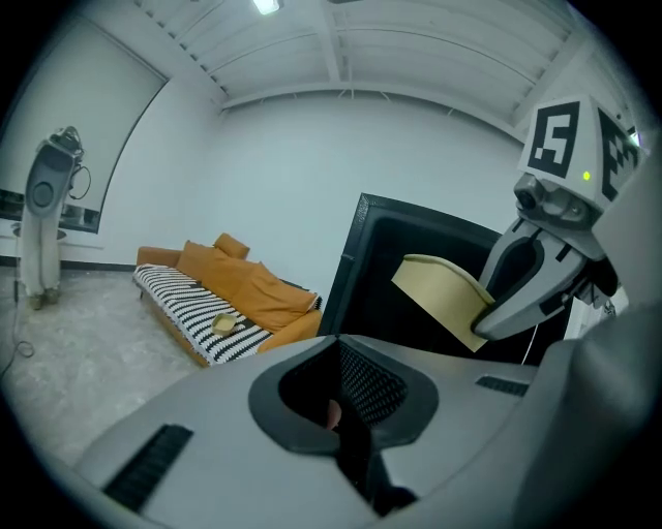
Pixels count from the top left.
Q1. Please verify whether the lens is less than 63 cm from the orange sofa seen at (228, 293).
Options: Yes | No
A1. No

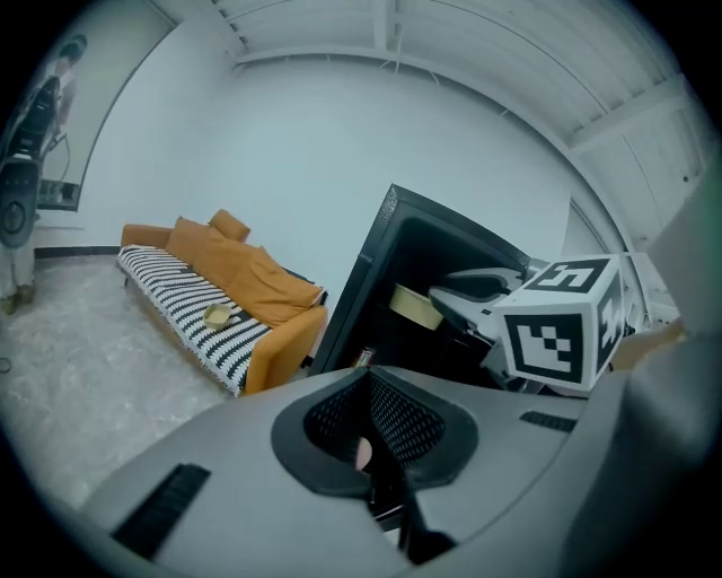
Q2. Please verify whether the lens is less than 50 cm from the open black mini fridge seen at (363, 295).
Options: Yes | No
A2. Yes

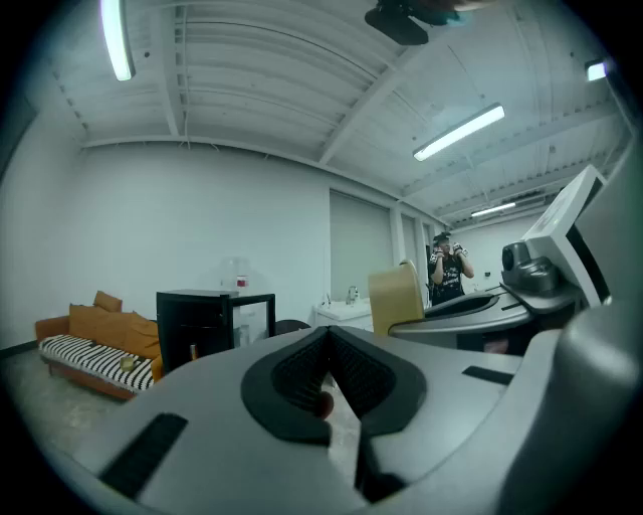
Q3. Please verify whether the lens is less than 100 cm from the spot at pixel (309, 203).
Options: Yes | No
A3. No

